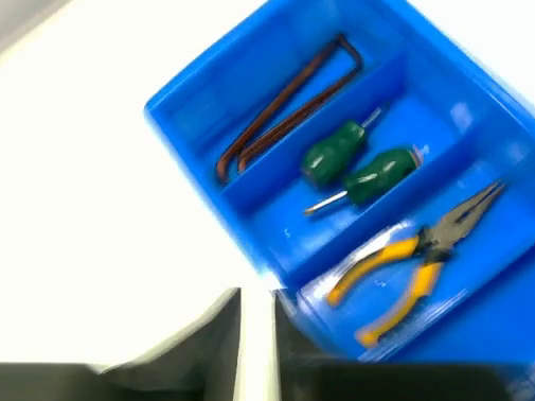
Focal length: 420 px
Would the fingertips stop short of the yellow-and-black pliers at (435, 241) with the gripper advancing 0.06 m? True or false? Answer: true
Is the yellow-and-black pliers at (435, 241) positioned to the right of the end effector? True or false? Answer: true
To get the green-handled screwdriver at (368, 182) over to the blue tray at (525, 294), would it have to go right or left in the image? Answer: right
